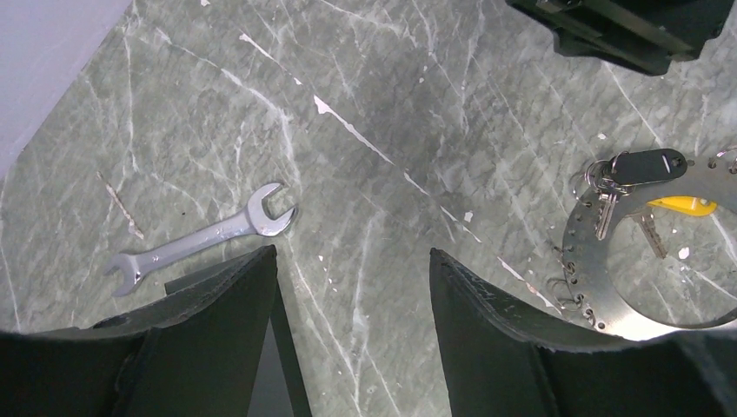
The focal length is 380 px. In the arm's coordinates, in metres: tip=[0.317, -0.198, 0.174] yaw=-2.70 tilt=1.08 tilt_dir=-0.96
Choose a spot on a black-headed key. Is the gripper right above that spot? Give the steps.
Black-headed key: at (647, 164)
Spot straight below the gripper: (418, 266)
Error right in the image ≈ 0.158 m
Error up in the image ≈ 0.067 m
Image right, in the arm's axes = (cos(yaw), sin(yaw)) = (cos(-2.70), sin(-2.70)) = (-0.904, -0.427)
Image up, in the arm's axes = (-sin(yaw), cos(yaw)) = (0.427, -0.904)
Move = error right × image right + error up × image up = 0.158 × (-0.904, -0.427) + 0.067 × (0.427, -0.904) = (-0.114, -0.128) m
Goal = tip + move = (0.317, -0.198) + (-0.114, -0.128) = (0.203, -0.326) m
Length of the move = √((-0.114)² + (-0.128)²) = 0.171 m
Lined up (within 0.02 m)? 0.171 ≥ 0.02, so no
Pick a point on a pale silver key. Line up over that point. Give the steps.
Pale silver key: at (603, 215)
Spot straight below the gripper: (418, 266)
Error right in the image ≈ 0.134 m
Error up in the image ≈ 0.036 m
Image right, in the arm's axes = (cos(yaw), sin(yaw)) = (cos(-2.70), sin(-2.70)) = (-0.904, -0.427)
Image up, in the arm's axes = (-sin(yaw), cos(yaw)) = (0.427, -0.904)
Move = error right × image right + error up × image up = 0.134 × (-0.904, -0.427) + 0.036 × (0.427, -0.904) = (-0.106, -0.090) m
Goal = tip + move = (0.317, -0.198) + (-0.106, -0.090) = (0.211, -0.288) m
Length of the move = √((-0.106)² + (-0.090)²) = 0.139 m
Lined up before the move (within 0.02 m)? 0.139 ≥ 0.02, so no
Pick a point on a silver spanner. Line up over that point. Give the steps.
Silver spanner: at (204, 239)
Spot straight below the gripper: (418, 266)
Error right in the image ≈ -0.201 m
Error up in the image ≈ 0.023 m
Image right, in the arm's axes = (cos(yaw), sin(yaw)) = (cos(-2.70), sin(-2.70)) = (-0.904, -0.427)
Image up, in the arm's axes = (-sin(yaw), cos(yaw)) = (0.427, -0.904)
Move = error right × image right + error up × image up = -0.201 × (-0.904, -0.427) + 0.023 × (0.427, -0.904) = (0.192, 0.065) m
Goal = tip + move = (0.317, -0.198) + (0.192, 0.065) = (0.509, -0.133) m
Length of the move = √(0.192² + 0.065²) = 0.203 m
Lined up before the move (within 0.02 m)? 0.203 ≥ 0.02, so no
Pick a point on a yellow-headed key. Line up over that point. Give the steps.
Yellow-headed key: at (687, 205)
Spot straight below the gripper: (418, 266)
Error right in the image ≈ 0.184 m
Error up in the image ≈ 0.041 m
Image right, in the arm's axes = (cos(yaw), sin(yaw)) = (cos(-2.70), sin(-2.70)) = (-0.904, -0.427)
Image up, in the arm's axes = (-sin(yaw), cos(yaw)) = (0.427, -0.904)
Move = error right × image right + error up × image up = 0.184 × (-0.904, -0.427) + 0.041 × (0.427, -0.904) = (-0.149, -0.116) m
Goal = tip + move = (0.317, -0.198) + (-0.149, -0.116) = (0.168, -0.314) m
Length of the move = √((-0.149)² + (-0.116)²) = 0.189 m
Lined up before the move (within 0.02 m)? 0.189 ≥ 0.02, so no
